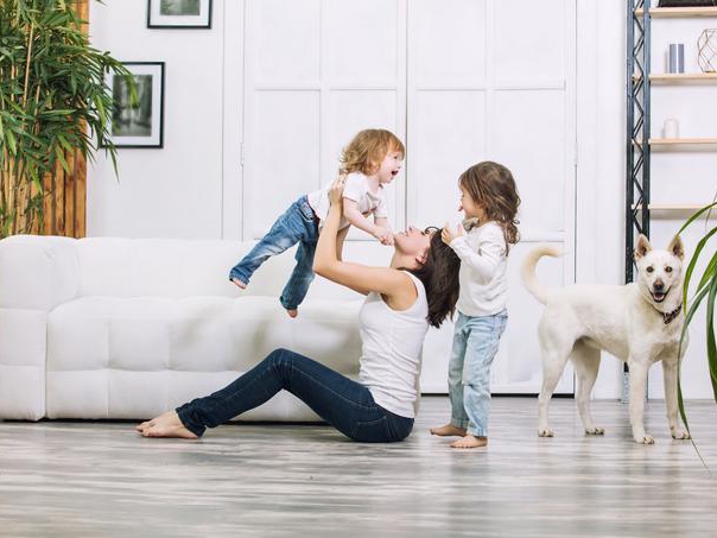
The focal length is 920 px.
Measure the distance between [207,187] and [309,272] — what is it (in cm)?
187

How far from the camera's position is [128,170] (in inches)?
196

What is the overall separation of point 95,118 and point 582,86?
8.25ft

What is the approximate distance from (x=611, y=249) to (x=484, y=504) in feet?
9.31

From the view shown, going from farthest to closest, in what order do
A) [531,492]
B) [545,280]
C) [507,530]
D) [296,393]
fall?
[545,280] > [296,393] > [531,492] > [507,530]

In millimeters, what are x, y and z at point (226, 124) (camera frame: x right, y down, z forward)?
(-710, -777, 4930)

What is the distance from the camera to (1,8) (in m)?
4.30

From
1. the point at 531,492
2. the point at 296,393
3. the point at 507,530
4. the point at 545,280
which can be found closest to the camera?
the point at 507,530

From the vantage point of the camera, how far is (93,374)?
11.2ft

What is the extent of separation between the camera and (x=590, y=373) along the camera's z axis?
136 inches

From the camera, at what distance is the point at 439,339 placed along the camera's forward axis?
4.74m

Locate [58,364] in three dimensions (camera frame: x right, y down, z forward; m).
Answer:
(-1.11, 0.35, 3.41)

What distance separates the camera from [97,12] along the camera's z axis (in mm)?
4980

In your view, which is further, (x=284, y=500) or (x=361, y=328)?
(x=361, y=328)

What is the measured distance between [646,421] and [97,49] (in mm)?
3356

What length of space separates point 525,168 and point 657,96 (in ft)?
2.60

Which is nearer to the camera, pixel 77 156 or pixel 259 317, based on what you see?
pixel 259 317

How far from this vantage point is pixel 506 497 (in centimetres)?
223

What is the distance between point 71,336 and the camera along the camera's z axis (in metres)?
3.42

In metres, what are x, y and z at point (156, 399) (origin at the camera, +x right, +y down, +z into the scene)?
(-0.75, 0.49, 3.43)

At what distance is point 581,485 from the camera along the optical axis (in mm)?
2397

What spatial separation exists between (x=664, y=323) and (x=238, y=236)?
7.97ft
